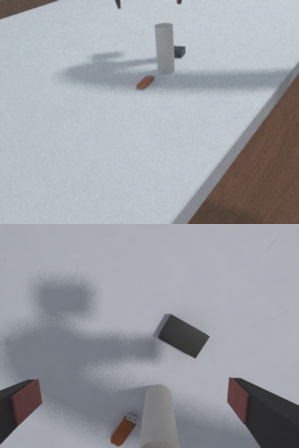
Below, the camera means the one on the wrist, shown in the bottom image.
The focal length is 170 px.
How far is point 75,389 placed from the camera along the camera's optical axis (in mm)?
208

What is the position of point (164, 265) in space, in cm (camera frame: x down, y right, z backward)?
(-7.1, 1.5, -17.5)

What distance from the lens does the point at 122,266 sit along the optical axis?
177mm

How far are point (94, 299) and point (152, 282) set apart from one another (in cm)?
6.4

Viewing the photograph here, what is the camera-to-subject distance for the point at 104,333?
0.193m

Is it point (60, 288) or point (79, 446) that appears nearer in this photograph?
point (60, 288)

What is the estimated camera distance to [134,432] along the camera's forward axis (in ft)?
0.714

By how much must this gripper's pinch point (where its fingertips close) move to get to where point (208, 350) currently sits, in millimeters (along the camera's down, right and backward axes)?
(-14, 74, -97)

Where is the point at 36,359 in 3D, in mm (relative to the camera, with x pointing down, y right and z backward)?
(27, -131, -203)

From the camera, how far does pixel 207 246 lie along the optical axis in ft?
0.558

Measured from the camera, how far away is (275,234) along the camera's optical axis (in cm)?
16.5

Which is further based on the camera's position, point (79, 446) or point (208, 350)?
point (79, 446)

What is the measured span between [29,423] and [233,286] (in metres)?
0.288

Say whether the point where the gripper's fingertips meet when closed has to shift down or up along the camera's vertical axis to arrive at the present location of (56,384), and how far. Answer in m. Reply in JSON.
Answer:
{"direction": "down", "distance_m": 0.028}

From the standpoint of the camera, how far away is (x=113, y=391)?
20.7 cm

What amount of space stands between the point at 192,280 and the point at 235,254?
1.83 inches

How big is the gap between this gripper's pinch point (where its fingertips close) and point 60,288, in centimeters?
14.7

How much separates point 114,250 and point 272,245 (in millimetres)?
153

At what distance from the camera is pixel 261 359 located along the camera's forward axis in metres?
0.191

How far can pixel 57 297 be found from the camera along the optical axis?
18.7cm

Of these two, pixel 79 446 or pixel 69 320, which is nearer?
pixel 69 320

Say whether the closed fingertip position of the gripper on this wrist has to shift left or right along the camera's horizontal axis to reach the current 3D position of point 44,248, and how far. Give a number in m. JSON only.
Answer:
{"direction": "left", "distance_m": 0.098}

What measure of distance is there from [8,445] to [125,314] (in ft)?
0.770

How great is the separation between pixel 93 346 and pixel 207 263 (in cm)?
14.8

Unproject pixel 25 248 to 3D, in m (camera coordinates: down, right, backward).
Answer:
(-0.089, -0.126, -0.178)
